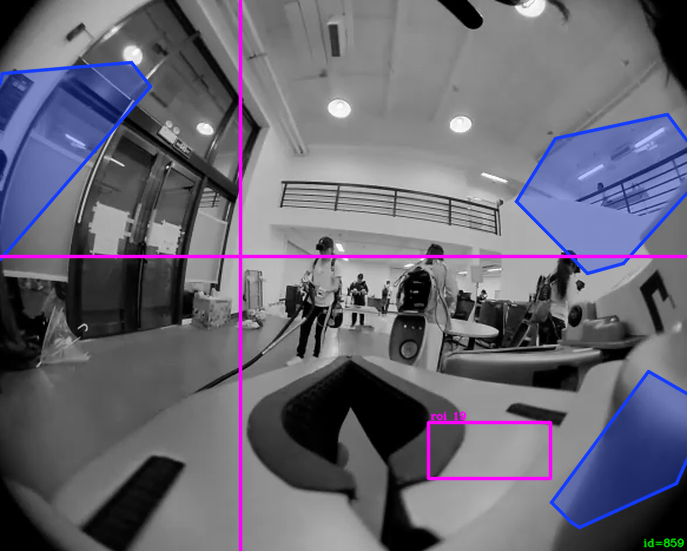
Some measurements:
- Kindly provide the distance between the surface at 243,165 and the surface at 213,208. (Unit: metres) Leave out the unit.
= 1.22
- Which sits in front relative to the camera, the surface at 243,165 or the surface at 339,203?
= surface at 243,165
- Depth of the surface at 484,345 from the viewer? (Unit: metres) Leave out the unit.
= 3.02
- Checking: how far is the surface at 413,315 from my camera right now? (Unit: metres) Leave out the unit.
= 1.33
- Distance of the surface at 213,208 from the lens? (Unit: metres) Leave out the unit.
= 2.78
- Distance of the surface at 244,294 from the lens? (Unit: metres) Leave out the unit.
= 3.55
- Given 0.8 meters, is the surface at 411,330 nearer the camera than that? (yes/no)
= no
